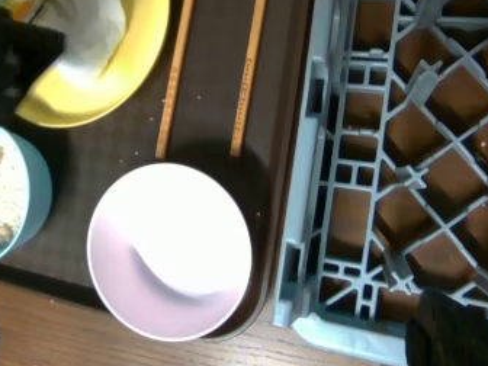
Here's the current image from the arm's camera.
Question: Is the plate near (x=115, y=63) right of the gripper or left of it?
Answer: left

Question: How far is it, along the gripper's heading, from the fingertips to the plate near (x=115, y=63)?
Answer: 31.6 cm

